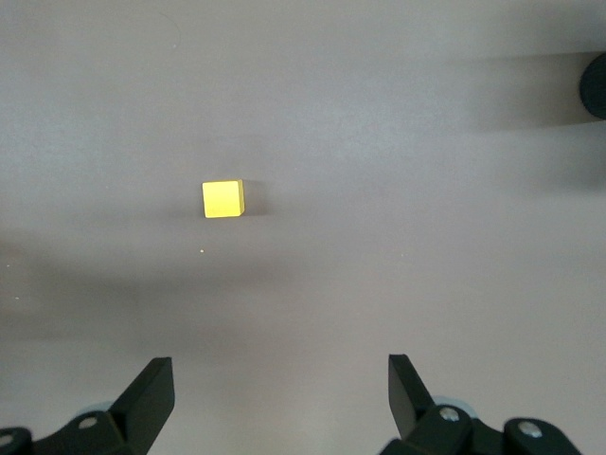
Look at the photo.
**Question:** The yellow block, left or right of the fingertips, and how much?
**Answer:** 9.7 cm left.

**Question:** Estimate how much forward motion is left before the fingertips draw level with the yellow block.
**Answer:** 34.9 cm.

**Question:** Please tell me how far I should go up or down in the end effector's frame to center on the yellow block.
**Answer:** 6.4 cm up.

